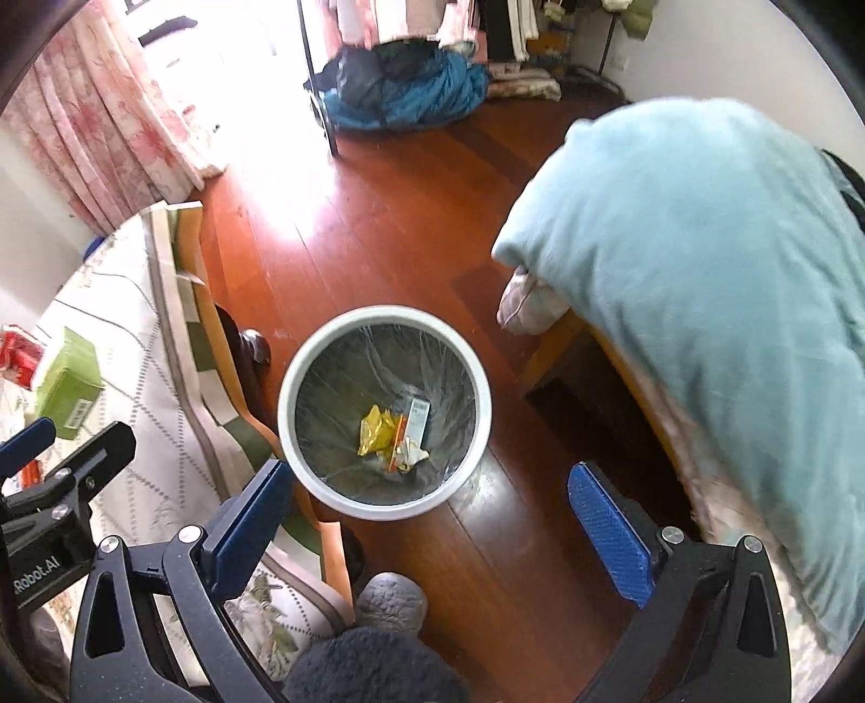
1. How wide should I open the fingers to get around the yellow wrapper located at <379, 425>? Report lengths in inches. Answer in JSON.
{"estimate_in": 2.4}
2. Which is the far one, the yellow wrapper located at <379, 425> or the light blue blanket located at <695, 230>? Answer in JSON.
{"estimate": "yellow wrapper"}
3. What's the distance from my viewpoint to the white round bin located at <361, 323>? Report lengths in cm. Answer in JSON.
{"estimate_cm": 40.8}
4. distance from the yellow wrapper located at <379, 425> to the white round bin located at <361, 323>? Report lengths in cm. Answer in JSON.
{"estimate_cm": 20.7}
